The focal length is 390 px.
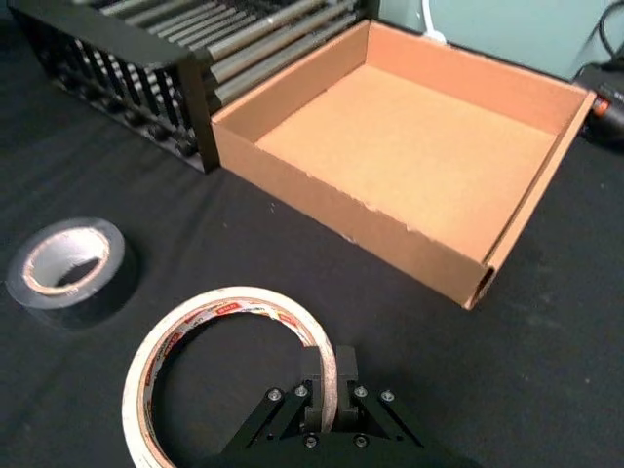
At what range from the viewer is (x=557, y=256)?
0.763 feet

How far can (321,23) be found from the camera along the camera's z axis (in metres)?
0.31

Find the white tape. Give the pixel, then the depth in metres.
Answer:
(175, 338), 0.186 metres

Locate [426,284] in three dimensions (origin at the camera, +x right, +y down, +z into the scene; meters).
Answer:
(0.064, 0.026, 0.220)

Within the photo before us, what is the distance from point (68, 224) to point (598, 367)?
29.3 cm

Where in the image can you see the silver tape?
(68, 264)

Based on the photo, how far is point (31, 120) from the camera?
32.5cm

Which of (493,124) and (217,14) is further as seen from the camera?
(217,14)

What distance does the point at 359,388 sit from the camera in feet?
0.51

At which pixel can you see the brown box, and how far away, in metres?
[331,205], 0.227 metres

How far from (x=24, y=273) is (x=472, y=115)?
334mm

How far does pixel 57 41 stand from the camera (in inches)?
12.57

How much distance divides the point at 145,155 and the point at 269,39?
0.417 ft

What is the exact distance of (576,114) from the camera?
0.26m

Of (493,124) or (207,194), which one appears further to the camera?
(493,124)

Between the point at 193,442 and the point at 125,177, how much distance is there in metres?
0.19

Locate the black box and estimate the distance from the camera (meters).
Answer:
[118,40], 0.226 meters

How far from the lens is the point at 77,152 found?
11.70 inches

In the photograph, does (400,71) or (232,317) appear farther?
(400,71)

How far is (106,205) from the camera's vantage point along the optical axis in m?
0.26

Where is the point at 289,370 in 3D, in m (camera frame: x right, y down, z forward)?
(-0.013, 0.065, 0.191)
